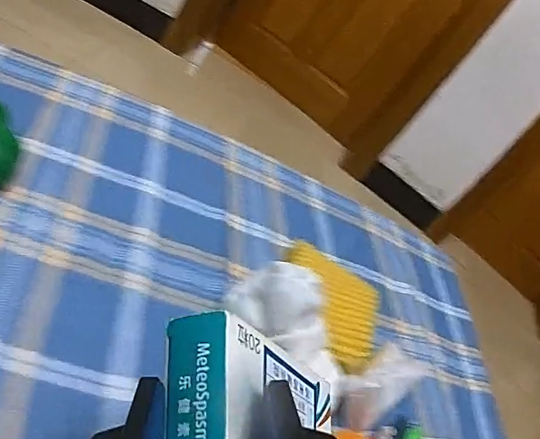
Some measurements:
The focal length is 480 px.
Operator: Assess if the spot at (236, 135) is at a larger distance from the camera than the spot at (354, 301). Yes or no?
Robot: yes
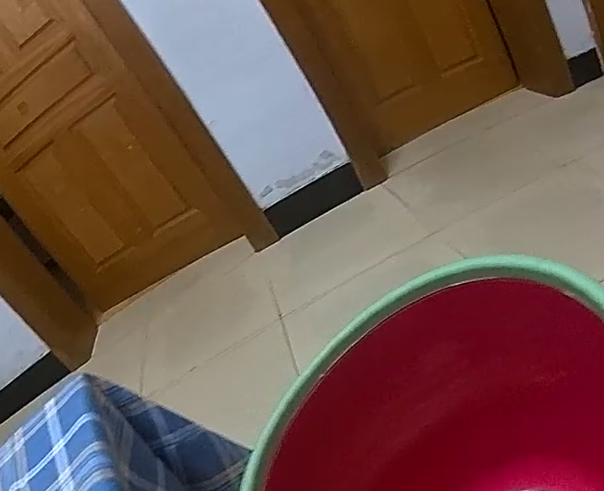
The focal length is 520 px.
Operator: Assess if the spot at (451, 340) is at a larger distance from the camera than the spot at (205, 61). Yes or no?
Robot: no
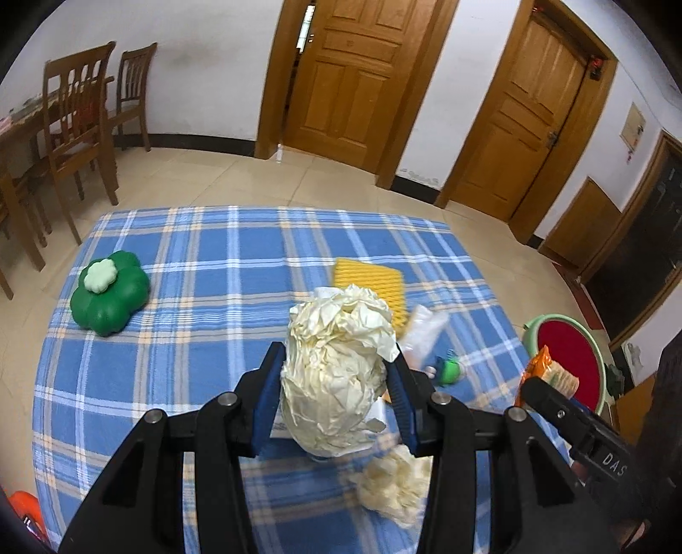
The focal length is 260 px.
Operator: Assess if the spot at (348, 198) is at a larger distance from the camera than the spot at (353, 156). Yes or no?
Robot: no
